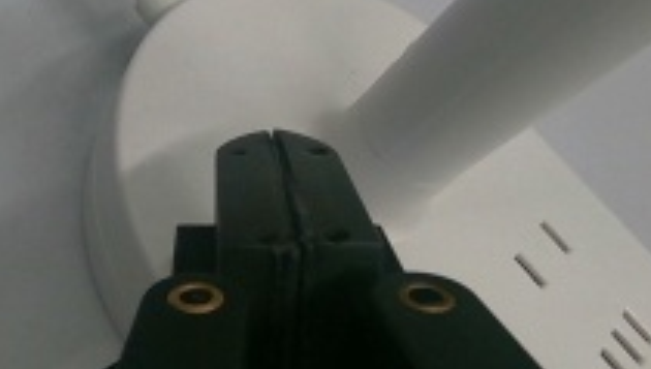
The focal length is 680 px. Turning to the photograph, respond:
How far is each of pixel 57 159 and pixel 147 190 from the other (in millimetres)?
37

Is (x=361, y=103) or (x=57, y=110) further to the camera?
(x=57, y=110)

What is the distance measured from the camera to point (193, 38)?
129 mm

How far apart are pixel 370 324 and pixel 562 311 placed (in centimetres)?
8.4

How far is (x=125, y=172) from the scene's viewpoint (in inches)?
4.35

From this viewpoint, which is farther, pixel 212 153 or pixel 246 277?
pixel 212 153

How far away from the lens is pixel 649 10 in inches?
3.39

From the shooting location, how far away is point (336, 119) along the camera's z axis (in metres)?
0.14

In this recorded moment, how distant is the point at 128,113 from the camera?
0.380 feet

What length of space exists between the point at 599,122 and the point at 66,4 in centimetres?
17.8

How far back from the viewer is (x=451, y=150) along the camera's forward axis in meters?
0.11

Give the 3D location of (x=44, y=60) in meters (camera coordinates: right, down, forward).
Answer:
(-0.064, -0.028, 0.144)

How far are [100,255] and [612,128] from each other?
187mm

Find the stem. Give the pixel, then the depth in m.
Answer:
(547, 7), 0.090 m

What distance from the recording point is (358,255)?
0.258ft

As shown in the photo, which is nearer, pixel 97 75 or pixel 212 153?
pixel 212 153

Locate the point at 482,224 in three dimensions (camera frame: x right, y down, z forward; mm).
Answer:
(31, 8, 146)

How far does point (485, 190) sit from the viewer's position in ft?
0.49
